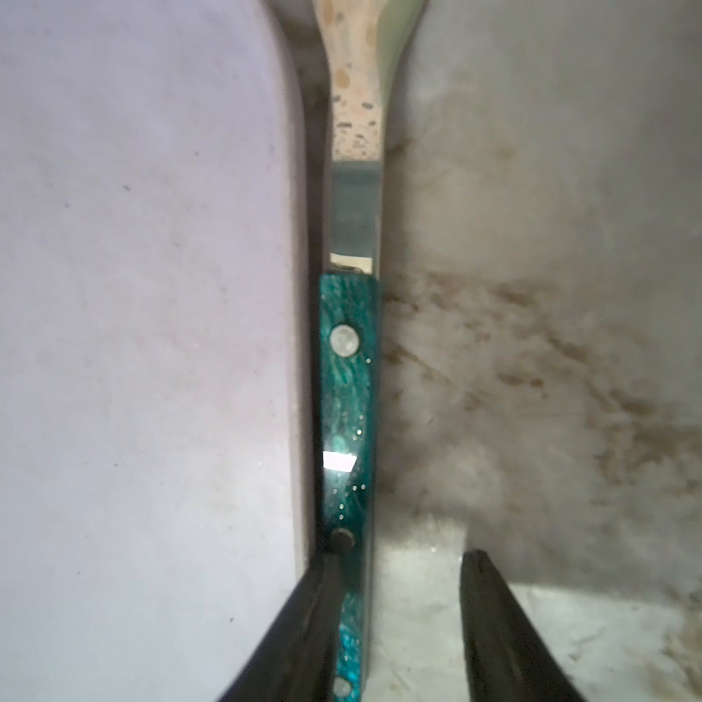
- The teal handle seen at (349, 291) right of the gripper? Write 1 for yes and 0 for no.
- 0
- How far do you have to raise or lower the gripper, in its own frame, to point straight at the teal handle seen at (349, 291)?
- 2.5 inches up
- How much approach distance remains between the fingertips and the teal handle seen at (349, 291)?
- 0.5 inches
